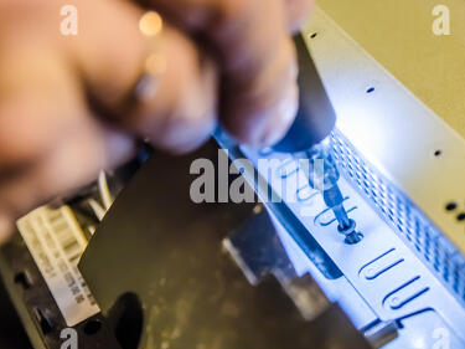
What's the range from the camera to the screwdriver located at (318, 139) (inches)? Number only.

13.1

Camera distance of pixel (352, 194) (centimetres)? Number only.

37.3

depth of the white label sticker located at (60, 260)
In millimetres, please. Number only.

441

